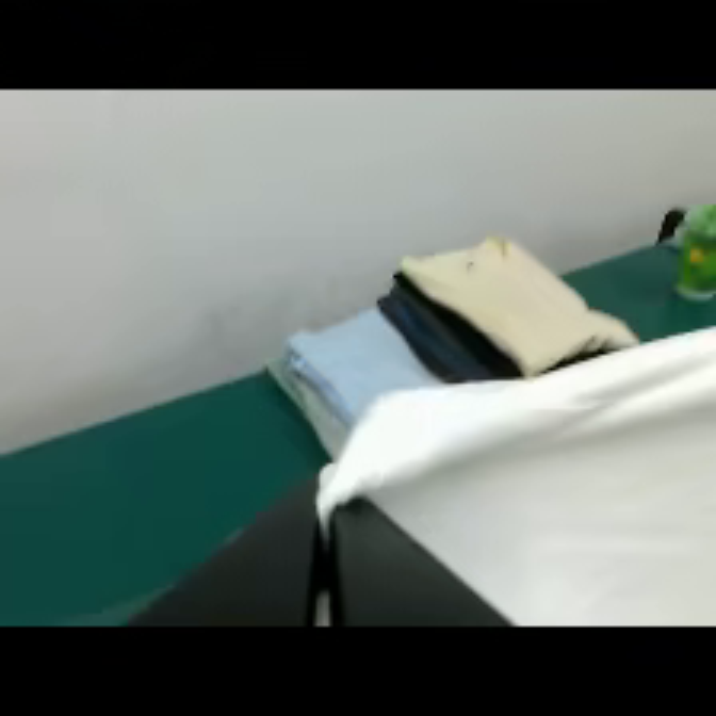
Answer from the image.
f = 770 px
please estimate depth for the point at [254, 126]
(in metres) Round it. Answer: 0.62m
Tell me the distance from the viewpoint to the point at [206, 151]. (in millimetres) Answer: 613mm
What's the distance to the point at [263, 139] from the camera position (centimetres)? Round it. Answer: 63cm
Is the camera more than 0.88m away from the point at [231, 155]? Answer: no
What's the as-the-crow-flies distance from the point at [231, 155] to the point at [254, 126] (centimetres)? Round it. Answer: 3cm
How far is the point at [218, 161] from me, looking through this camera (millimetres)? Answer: 623mm
